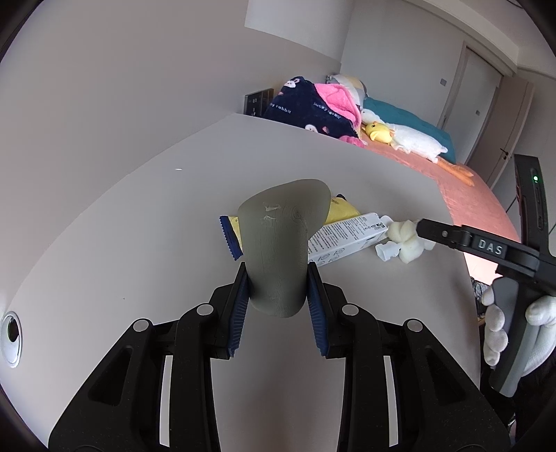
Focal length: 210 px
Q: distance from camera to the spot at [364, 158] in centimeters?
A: 37.8 centimeters.
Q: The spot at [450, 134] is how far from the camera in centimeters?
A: 284.6 centimeters.
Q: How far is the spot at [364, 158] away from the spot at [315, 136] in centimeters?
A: 10.9 centimeters.
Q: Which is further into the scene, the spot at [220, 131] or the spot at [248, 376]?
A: The spot at [220, 131].
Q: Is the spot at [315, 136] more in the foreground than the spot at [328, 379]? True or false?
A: False.
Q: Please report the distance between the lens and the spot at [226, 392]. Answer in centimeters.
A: 10.5 centimeters.
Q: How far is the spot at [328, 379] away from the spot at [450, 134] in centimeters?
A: 455.9 centimeters.
